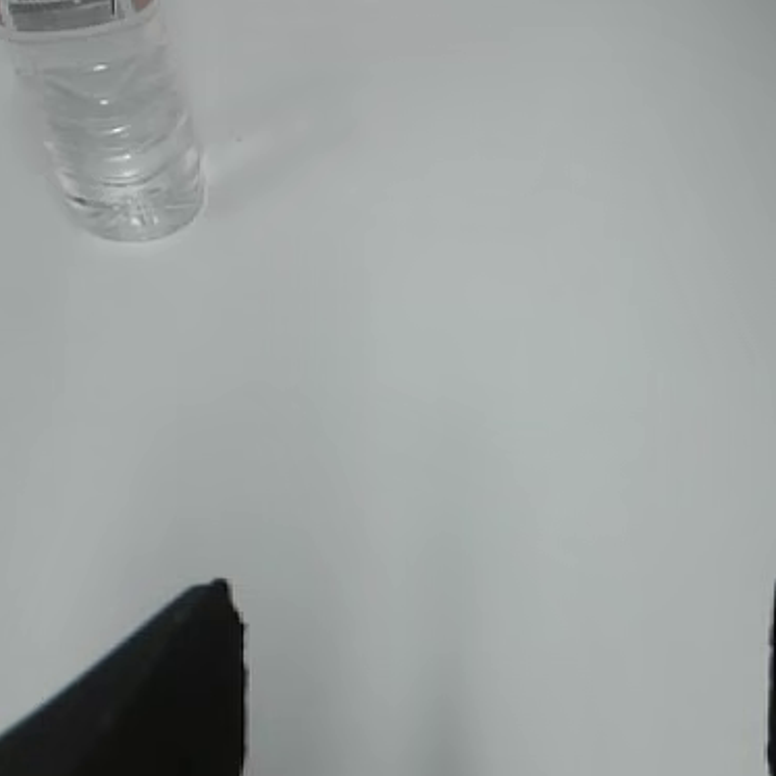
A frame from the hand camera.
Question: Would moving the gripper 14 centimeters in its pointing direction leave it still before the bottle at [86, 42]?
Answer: yes

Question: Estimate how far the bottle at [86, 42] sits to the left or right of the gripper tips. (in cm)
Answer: 14.9 left

